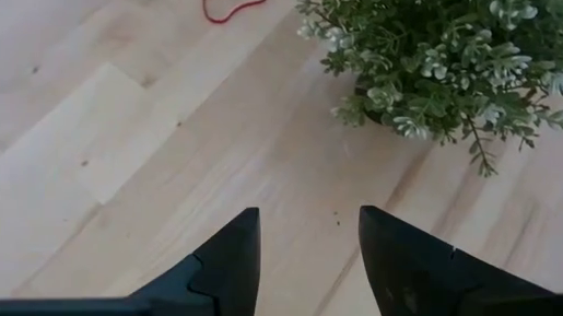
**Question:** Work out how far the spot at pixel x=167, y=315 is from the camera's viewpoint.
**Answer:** 4 cm

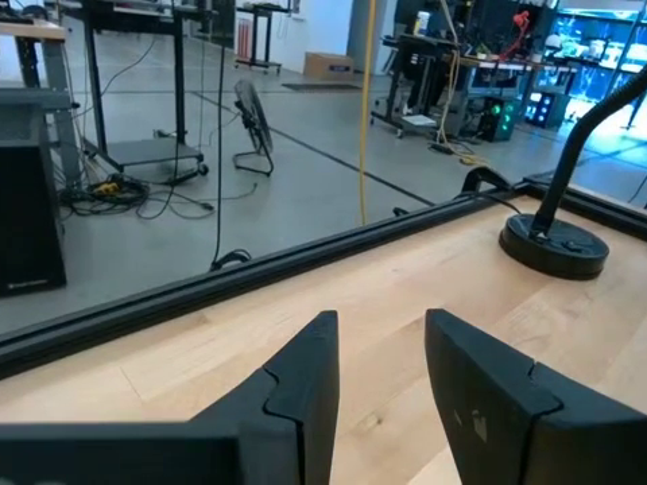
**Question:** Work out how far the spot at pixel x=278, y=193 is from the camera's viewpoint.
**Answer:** 281 cm

